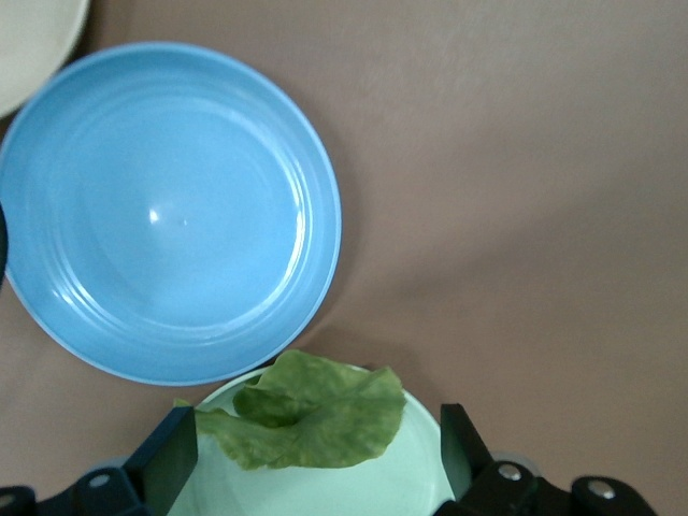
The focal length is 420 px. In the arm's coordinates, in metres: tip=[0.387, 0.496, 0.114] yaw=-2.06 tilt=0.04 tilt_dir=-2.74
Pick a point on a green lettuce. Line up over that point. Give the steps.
Green lettuce: at (313, 413)
Going straight down, the gripper lands at: (323, 322)
Gap right in the picture ~ -0.007 m
Gap up in the picture ~ -0.055 m
Picture right, in the arm's axes = (cos(yaw), sin(yaw)) = (cos(-2.06), sin(-2.06)) = (-0.470, -0.883)
Picture up, in the arm's axes = (-sin(yaw), cos(yaw)) = (0.883, -0.470)
Move = gap right * picture right + gap up * picture up = -0.007 * (-0.470, -0.883) + (-0.055) * (0.883, -0.470) = (-0.045, 0.032) m
Goal = tip + move = (0.387, 0.496) + (-0.045, 0.032) = (0.342, 0.528) m
Length of the move = sqrt((-0.045)**2 + 0.032**2) = 0.055 m
Lined up to begin with (within 0.02 m)? 0.055 >= 0.02, so no
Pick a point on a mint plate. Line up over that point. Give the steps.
Mint plate: at (355, 489)
Going straight down, the gripper lands at: (323, 322)
Gap right in the picture ~ 0.021 m
Gap up in the picture ~ -0.122 m
Picture right, in the arm's axes = (cos(yaw), sin(yaw)) = (cos(-2.06), sin(-2.06)) = (-0.470, -0.883)
Picture up, in the arm's axes = (-sin(yaw), cos(yaw)) = (0.883, -0.470)
Move = gap right * picture right + gap up * picture up = 0.021 * (-0.470, -0.883) + (-0.122) * (0.883, -0.470) = (-0.118, 0.039) m
Goal = tip + move = (0.387, 0.496) + (-0.118, 0.039) = (0.269, 0.535) m
Length of the move = sqrt((-0.118)**2 + 0.039**2) = 0.124 m
Lined up to begin with (within 0.02 m)? 0.124 >= 0.02, so no
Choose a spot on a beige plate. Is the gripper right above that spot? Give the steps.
Beige plate: at (32, 32)
Going straight down, the gripper lands at: (323, 322)
Gap right in the picture ~ -0.162 m
Gap up in the picture ~ 0.179 m
Picture right, in the arm's axes = (cos(yaw), sin(yaw)) = (cos(-2.06), sin(-2.06)) = (-0.470, -0.883)
Picture up, in the arm's axes = (-sin(yaw), cos(yaw)) = (0.883, -0.470)
Move = gap right * picture right + gap up * picture up = -0.162 * (-0.470, -0.883) + 0.179 * (0.883, -0.470) = (0.234, 0.059) m
Goal = tip + move = (0.387, 0.496) + (0.234, 0.059) = (0.621, 0.555) m
Length of the move = sqrt(0.234**2 + 0.059**2) = 0.241 m
Lined up (within 0.02 m)? 0.241 >= 0.02, so no
